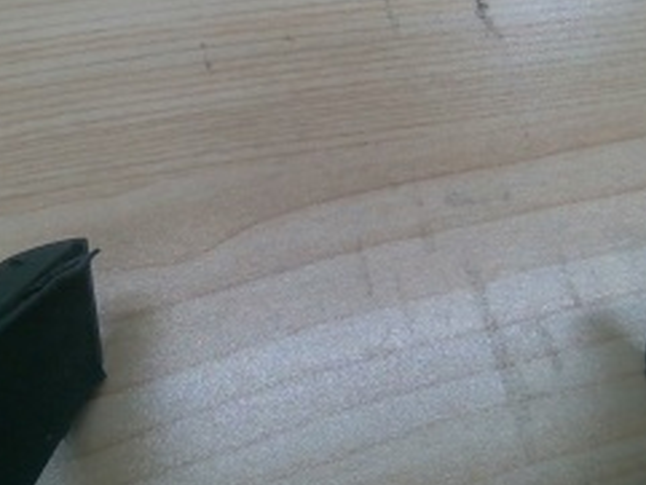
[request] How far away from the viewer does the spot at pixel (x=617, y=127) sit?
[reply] about 12 cm
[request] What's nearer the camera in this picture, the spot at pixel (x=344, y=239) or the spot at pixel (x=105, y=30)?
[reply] the spot at pixel (x=344, y=239)
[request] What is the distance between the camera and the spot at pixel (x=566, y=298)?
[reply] about 11 cm
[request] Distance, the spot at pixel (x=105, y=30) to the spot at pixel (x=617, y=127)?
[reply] about 11 cm
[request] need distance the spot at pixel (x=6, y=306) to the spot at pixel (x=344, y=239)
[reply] about 6 cm
